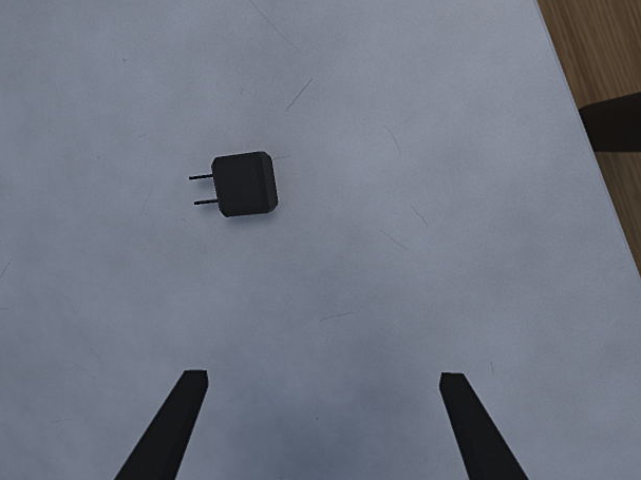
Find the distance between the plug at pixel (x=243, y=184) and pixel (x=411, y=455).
approx. 17.9 centimetres
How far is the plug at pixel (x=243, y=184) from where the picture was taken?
approx. 17.6 centimetres
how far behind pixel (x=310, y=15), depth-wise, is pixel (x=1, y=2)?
approx. 3.2 centimetres
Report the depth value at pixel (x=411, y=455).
approx. 21.2 centimetres
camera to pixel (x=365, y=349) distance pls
approx. 20.3 centimetres
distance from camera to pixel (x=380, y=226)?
approx. 18.5 centimetres
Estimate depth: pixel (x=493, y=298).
approx. 18.1 centimetres
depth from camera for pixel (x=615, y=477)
approx. 18.9 centimetres
